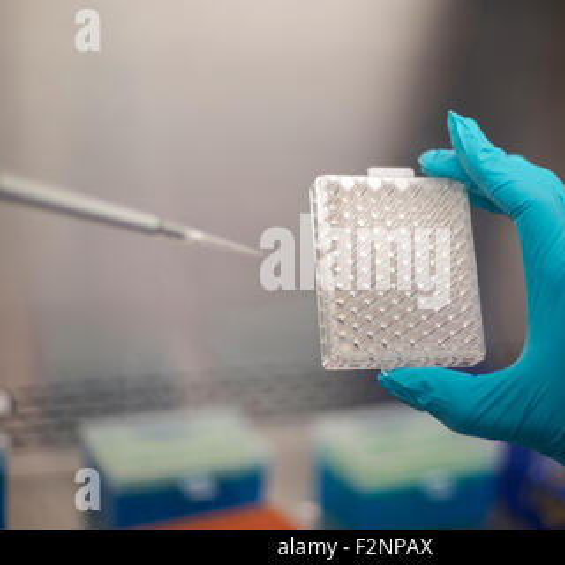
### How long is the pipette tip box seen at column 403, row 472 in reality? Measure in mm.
114 millimetres

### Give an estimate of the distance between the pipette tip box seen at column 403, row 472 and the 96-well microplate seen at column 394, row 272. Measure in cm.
22.8 centimetres

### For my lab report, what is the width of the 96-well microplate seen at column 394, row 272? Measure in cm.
8.6 centimetres

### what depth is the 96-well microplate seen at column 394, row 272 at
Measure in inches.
18.0 inches

